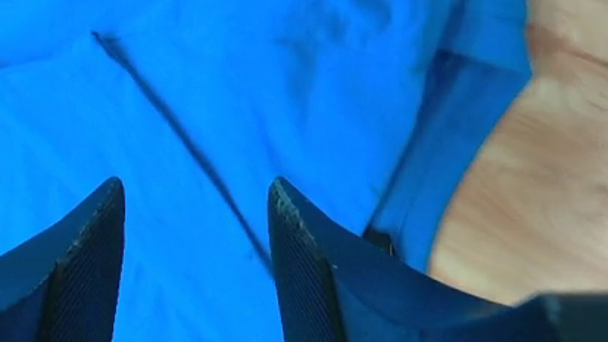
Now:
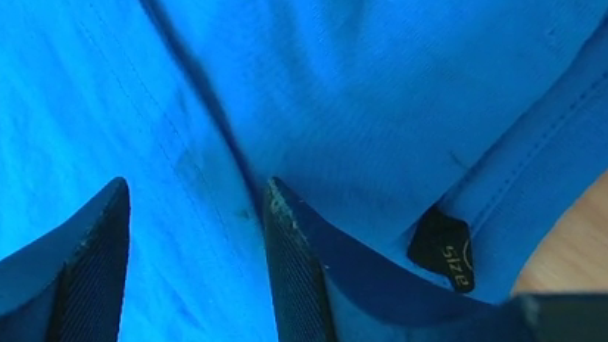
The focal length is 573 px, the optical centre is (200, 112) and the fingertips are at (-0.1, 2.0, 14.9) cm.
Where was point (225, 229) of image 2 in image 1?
[235, 268]
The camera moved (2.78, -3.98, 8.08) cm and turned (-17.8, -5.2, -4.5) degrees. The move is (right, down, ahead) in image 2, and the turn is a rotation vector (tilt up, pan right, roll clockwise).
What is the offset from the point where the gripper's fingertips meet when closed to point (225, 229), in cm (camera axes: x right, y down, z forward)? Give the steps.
Same point in image 1: (235, 268)
Lens distortion: small
Without the rotation = (235, 268) rotated by (17.8, 5.2, 4.5) degrees = (281, 91)
Parallax in y = 91 - 229 = -138 px
Pixels from centre = 91 - 112 = -21 px
Depth = (focal length · move down - pixels from centre · move ahead) / parallax = (573 · (-3.98) - (-21) · 8.08) / (-138) = (-2280.54 - (-169.68)) / (-138) = -2110.86 / (-138) = 15.3 cm
Right of the camera = (x - centre x) · depth / focal length = (225 - 200) · 15.3 / 573 = 0.7 cm
Down from the camera = (y - centre y) · depth / focal length = (229 - 112) · 15.3 / 573 = 3.1 cm
From the fingertips = (right, down, depth) - fingertips = (0.7, 3.1, 15.3) - (-0.1, 2.0, 14.9) = (0.8, 1.1, 0.4) cm
Is that point where the fingertips would close? maybe
